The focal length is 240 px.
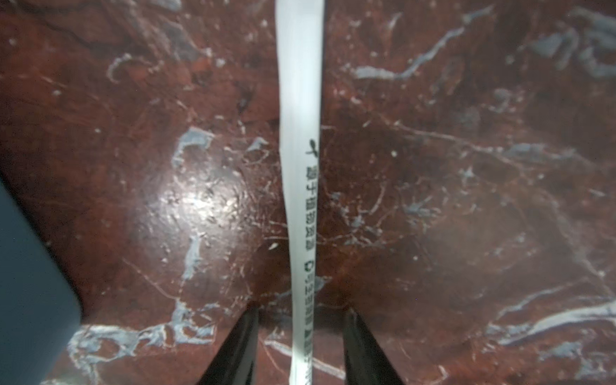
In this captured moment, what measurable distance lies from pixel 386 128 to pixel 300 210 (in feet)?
0.117

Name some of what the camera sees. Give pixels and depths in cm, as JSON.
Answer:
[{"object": "single straw", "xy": [299, 89], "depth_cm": 6.7}]

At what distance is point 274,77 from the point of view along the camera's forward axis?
0.066m

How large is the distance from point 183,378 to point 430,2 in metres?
0.162

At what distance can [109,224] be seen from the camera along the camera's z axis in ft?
0.265

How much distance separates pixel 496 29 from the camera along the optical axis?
0.064 metres

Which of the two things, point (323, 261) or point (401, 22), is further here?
point (323, 261)

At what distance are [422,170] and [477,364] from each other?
9.1cm

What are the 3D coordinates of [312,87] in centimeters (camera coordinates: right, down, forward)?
(0.1, -2.8, 6.7)

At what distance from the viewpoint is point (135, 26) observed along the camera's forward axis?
61 mm

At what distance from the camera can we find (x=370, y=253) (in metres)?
0.087

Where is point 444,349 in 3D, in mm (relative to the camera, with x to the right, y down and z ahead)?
(58, 62, 104)

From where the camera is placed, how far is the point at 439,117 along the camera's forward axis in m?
0.071

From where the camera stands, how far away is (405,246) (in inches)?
3.40

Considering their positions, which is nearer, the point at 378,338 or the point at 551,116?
the point at 551,116

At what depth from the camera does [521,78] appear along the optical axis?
6.8 centimetres

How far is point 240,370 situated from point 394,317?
0.061m

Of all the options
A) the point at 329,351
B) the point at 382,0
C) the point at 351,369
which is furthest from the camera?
the point at 329,351
